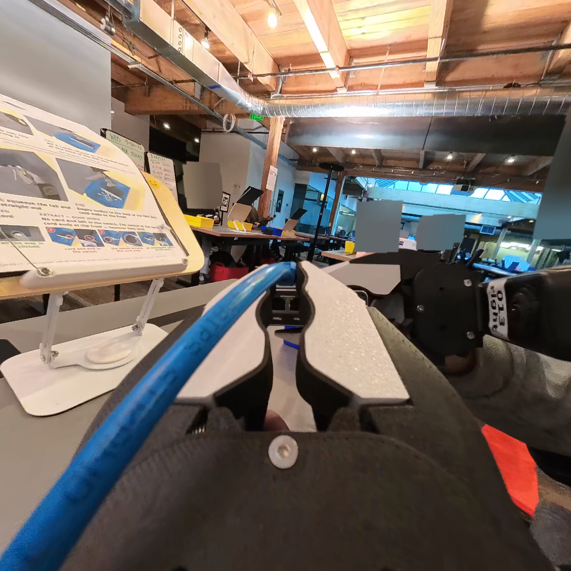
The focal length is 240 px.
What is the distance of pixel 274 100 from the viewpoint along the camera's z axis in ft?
13.151

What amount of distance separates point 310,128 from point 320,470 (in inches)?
210.53

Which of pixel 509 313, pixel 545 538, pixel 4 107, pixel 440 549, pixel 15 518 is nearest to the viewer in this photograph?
pixel 440 549

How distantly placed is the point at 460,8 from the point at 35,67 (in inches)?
198.89

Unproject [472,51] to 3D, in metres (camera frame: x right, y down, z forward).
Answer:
(2.364, -2.957, 3.024)

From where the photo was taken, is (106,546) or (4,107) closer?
(106,546)

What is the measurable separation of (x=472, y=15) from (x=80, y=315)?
14.499ft

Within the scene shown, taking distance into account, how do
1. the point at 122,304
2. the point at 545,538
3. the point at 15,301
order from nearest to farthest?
the point at 545,538, the point at 122,304, the point at 15,301

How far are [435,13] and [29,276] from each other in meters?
3.696

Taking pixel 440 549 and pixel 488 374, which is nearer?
pixel 440 549

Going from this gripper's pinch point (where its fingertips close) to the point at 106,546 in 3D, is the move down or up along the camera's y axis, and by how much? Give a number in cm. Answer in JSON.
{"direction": "down", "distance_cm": 5.2}

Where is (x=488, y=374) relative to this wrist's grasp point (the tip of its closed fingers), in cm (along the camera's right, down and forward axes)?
(20.4, 10.0, 9.9)

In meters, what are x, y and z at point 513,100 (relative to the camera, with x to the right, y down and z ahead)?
(2.604, -2.108, 2.736)

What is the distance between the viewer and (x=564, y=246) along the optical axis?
465.2cm

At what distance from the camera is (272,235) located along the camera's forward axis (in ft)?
10.753

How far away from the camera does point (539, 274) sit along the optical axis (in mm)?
119

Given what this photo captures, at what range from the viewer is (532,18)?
250.7 centimetres

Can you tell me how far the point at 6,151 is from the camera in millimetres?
311

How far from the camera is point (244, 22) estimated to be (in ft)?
10.717

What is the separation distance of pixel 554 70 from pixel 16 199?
467.0 cm

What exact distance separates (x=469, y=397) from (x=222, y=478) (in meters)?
0.319

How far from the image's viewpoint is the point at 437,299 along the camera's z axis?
0.186m

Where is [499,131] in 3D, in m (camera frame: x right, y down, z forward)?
(2.919, -2.097, 3.264)

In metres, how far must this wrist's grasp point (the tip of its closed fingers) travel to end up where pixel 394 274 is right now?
0.100

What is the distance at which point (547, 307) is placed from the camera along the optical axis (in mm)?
113

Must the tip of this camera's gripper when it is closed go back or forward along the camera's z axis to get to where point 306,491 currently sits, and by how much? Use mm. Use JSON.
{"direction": "back", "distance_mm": 99}

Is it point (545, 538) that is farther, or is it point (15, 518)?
point (545, 538)
